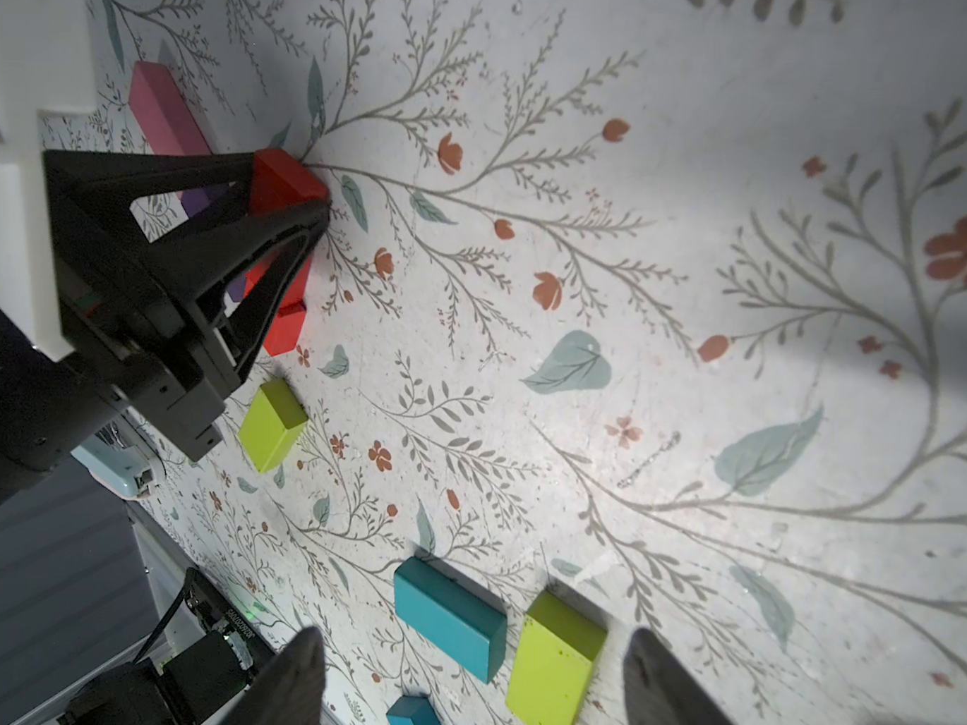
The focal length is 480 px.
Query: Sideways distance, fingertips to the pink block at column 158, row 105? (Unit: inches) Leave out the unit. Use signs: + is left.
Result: 6.6
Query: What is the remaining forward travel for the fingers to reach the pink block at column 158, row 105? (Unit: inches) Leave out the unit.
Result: 8.4
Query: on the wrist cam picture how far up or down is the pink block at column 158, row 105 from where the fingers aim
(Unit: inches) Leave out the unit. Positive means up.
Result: 3.9
